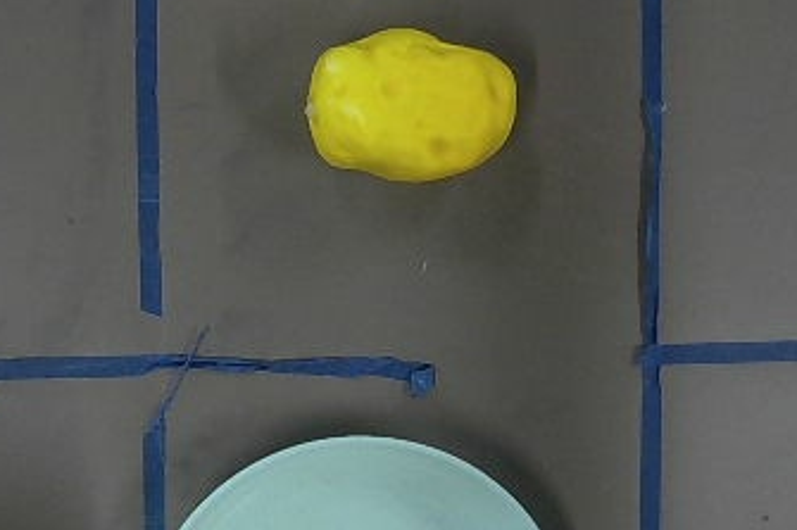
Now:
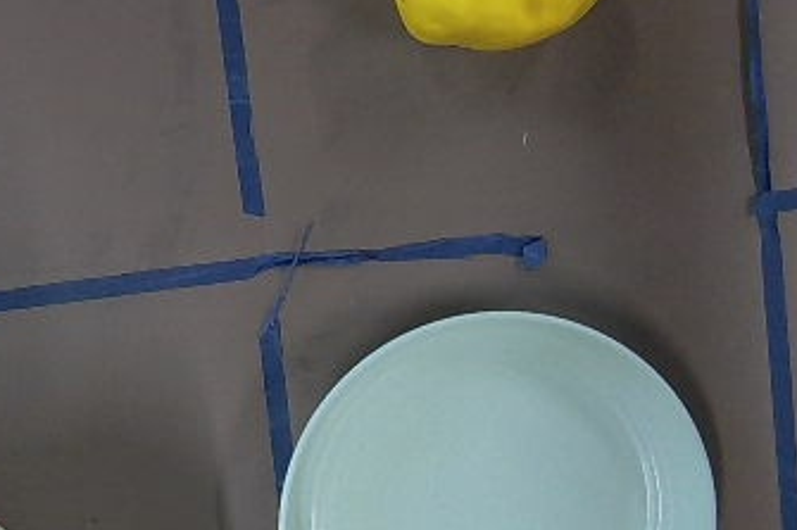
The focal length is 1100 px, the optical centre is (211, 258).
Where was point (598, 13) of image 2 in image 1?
[502, 157]
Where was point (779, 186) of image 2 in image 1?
[664, 340]
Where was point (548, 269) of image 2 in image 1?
[433, 397]
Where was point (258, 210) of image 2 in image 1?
[155, 308]
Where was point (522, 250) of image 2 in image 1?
[410, 376]
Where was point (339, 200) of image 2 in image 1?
[236, 308]
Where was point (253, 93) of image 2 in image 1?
[162, 194]
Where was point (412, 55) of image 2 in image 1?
[322, 174]
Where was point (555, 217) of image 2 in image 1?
[446, 347]
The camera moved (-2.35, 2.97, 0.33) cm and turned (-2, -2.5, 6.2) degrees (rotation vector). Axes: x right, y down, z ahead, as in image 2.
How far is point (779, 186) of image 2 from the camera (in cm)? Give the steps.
Match in image 1: (664, 340)
Lens distortion: small
With the camera's turn undone = (664, 340) rotated by (2, 2.5, -6.2) degrees = (725, 250)
Parallax in y = 250 - 186 = 64 px
Pixels from centre = 250 - 258 = -8 px
Depth = (focal length × move down - pixels from centre × move ahead) / parallax = (1100 × 2.97 - (-8) × 0.33) / 64 = (3267 - (-2.64)) / 64 = 3269.64 / 64 = 51.1 cm
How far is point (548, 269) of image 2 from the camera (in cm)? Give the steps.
Match in image 1: (433, 397)
Lens distortion: small
With the camera's turn undone = (433, 397) rotated by (2, 2.5, -6.2) degrees = (494, 332)
Parallax in y = 332 - 269 = 63 px
Pixels from centre = 332 - 258 = 74 px
Depth = (focal length × move down - pixels from centre × move ahead) / parallax = (1100 × 2.97 - 74 × 0.33) / 63 = (3267 - 24.42) / 63 = 3242.58 / 63 = 51.5 cm
